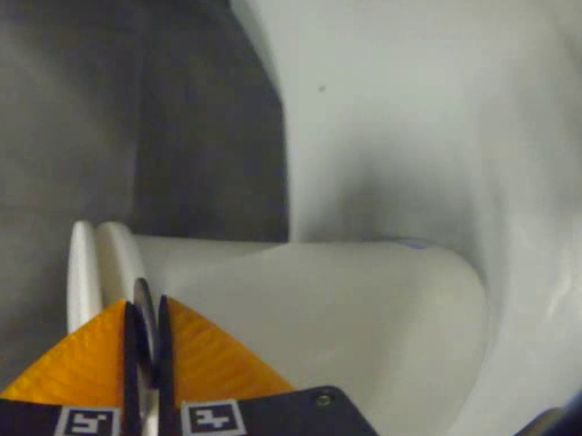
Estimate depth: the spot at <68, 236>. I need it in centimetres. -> about 52.2 cm
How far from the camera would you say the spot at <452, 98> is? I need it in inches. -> about 16.7 in
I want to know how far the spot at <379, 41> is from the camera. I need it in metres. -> about 0.498 m
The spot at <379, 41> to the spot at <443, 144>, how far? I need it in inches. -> about 7.9 in
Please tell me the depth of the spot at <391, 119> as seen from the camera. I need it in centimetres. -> about 51.4 cm
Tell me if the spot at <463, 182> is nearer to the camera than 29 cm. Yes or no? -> no
